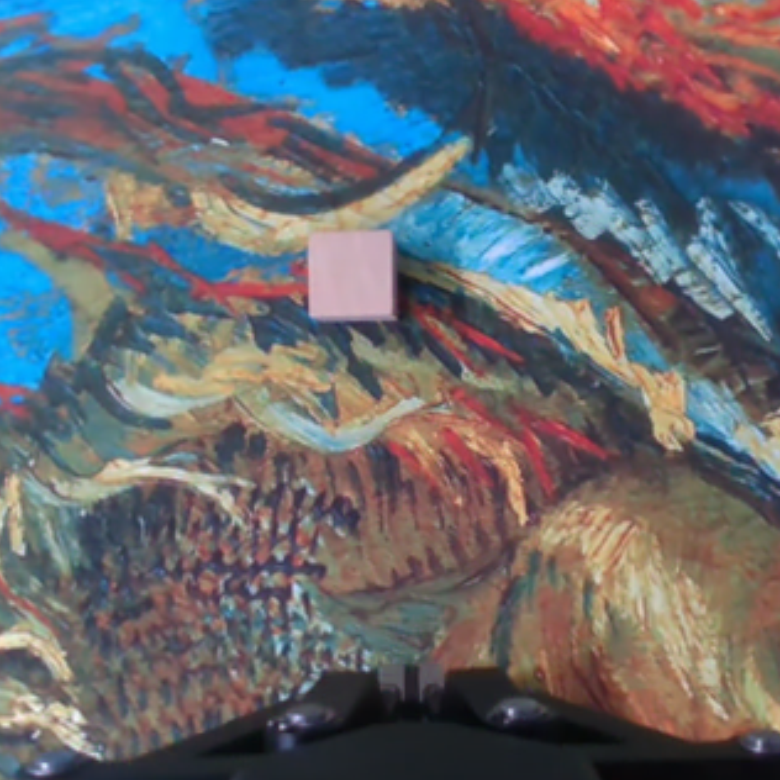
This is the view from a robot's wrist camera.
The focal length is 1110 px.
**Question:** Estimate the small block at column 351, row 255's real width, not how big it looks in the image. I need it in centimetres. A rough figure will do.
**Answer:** about 3 centimetres

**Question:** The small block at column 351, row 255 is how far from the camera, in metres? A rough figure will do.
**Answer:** about 0.39 metres

